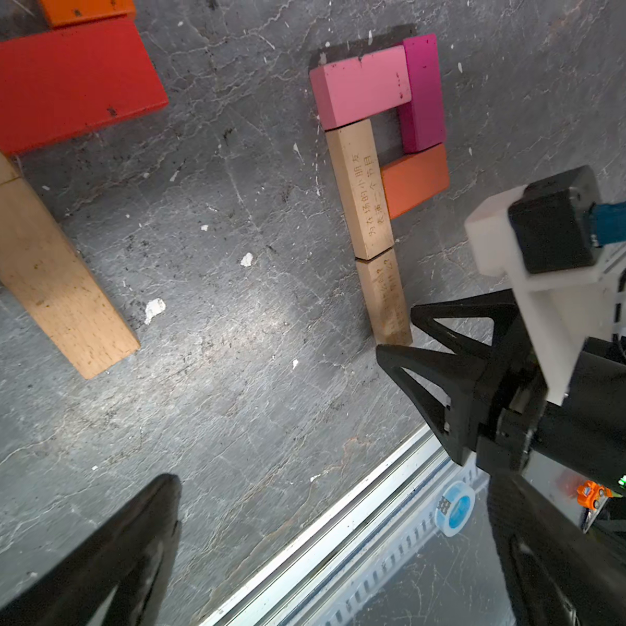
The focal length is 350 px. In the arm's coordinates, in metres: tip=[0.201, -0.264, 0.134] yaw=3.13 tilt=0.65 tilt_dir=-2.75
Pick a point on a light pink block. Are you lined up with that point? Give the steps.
Light pink block: pixel (360, 87)
Going straight down, the gripper lands at: (208, 353)
Offset right in the image ≈ 0.087 m
Offset up in the image ≈ 0.134 m
Image right, in the arm's axes = (cos(yaw), sin(yaw)) = (cos(3.13), sin(3.13)) = (-1.000, 0.012)
Image up, in the arm's axes = (-sin(yaw), cos(yaw)) = (-0.012, -1.000)
Move = offset right × image right + offset up × image up = 0.087 × (-1.000, 0.012) + 0.134 × (-0.012, -1.000) = (-0.089, -0.133) m
New position = tip + move = (0.201, -0.264) + (-0.089, -0.133) = (0.112, -0.397) m
Distance to move = √((-0.089)² + (-0.133)²) = 0.160 m
Lined up (within 0.02 m)? 0.160 ≥ 0.02, so no
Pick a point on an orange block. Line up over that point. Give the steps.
Orange block: pixel (416, 177)
Going straight down, the gripper lands at: (208, 353)
Offset right in the image ≈ 0.138 m
Offset up in the image ≈ 0.093 m
Image right, in the arm's axes = (cos(yaw), sin(yaw)) = (cos(3.13), sin(3.13)) = (-1.000, 0.012)
Image up, in the arm's axes = (-sin(yaw), cos(yaw)) = (-0.012, -1.000)
Move = offset right × image right + offset up × image up = 0.138 × (-1.000, 0.012) + 0.093 × (-0.012, -1.000) = (-0.139, -0.091) m
New position = tip + move = (0.201, -0.264) + (-0.139, -0.091) = (0.062, -0.355) m
Distance to move = √((-0.139)² + (-0.091)²) = 0.166 m
Already lined up (within 0.02 m)? 0.166 ≥ 0.02, so no
